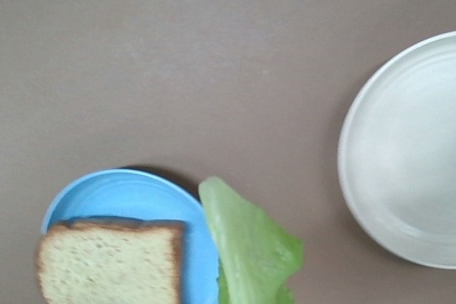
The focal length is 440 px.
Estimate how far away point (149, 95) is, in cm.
40.9
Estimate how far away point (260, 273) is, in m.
0.158
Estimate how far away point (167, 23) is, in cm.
38.6
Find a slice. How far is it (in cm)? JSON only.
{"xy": [105, 271], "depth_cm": 42.8}
